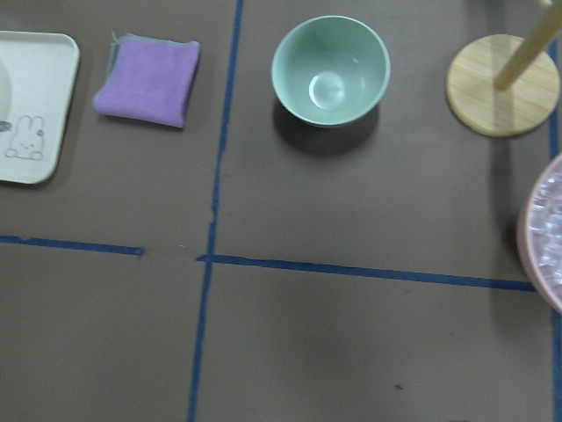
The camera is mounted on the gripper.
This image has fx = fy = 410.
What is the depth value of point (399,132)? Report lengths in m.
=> 0.505 m
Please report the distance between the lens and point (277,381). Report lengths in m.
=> 0.477 m
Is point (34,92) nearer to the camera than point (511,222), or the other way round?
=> point (511,222)
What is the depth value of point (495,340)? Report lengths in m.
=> 0.451 m
